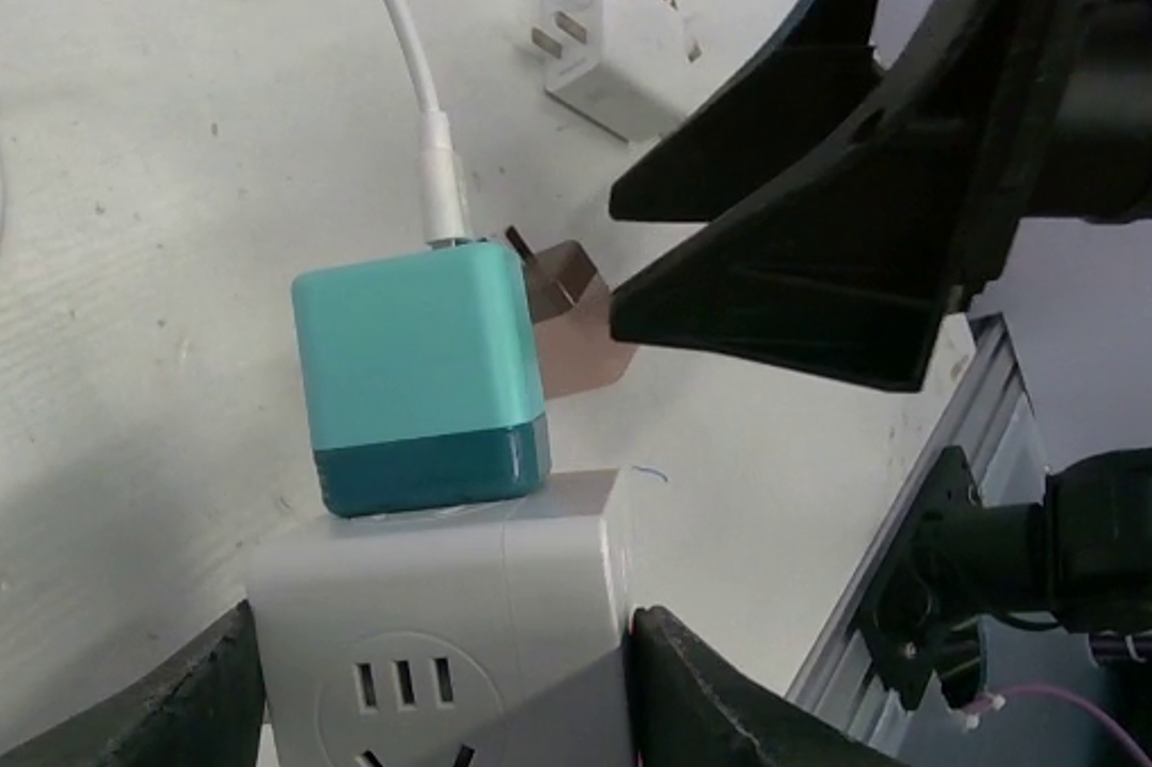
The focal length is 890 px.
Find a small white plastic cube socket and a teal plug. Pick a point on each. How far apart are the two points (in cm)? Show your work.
Small white plastic cube socket: at (442, 657), depth ≈ 13.3 cm
Teal plug: at (417, 342), depth ≈ 15.2 cm
Gap in the image plane ≈ 5.1 cm
Depth gap = 15.2 − 13.3 = 1.9 cm
Distance = √(gap in the image plane² + depth gap²) = √(5.1² + 1.9²) = 5.4 cm
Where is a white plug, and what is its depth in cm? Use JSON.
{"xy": [614, 41], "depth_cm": 33.4}
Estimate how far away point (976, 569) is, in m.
0.49
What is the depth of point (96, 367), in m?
0.21
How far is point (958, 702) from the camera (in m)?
0.54
